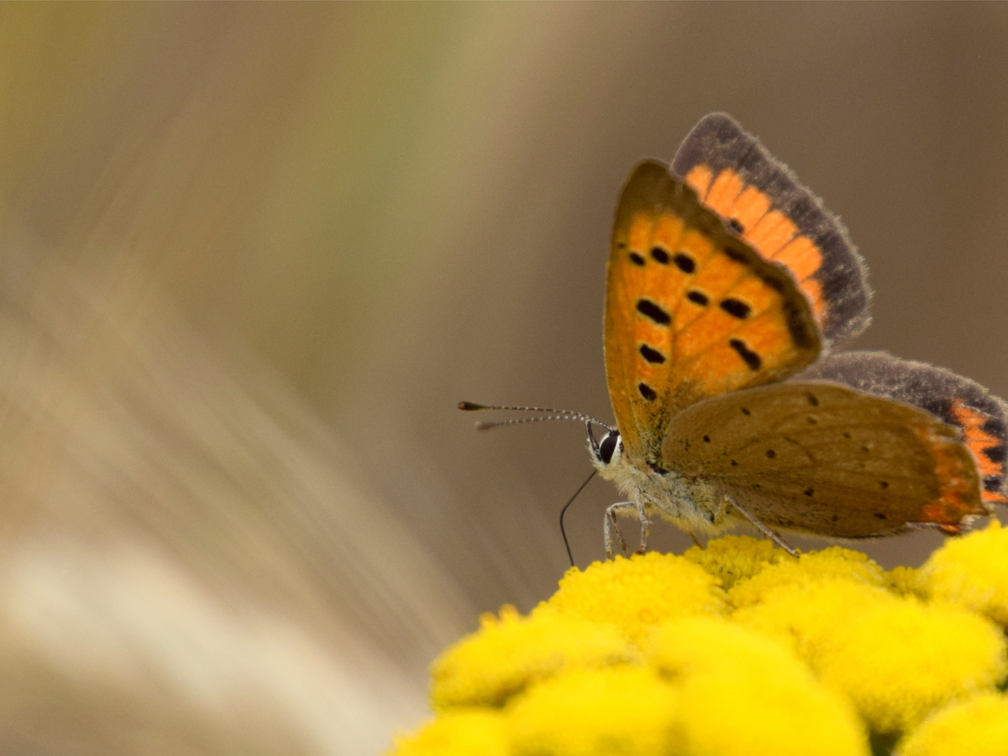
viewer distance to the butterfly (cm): 7.7
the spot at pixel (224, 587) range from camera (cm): 9.3
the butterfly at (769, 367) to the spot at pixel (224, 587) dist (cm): 3.5
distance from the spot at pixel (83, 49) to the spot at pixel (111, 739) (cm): 4.7
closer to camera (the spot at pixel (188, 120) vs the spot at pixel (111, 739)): spot at pixel (111, 739)
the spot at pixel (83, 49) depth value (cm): 10.4
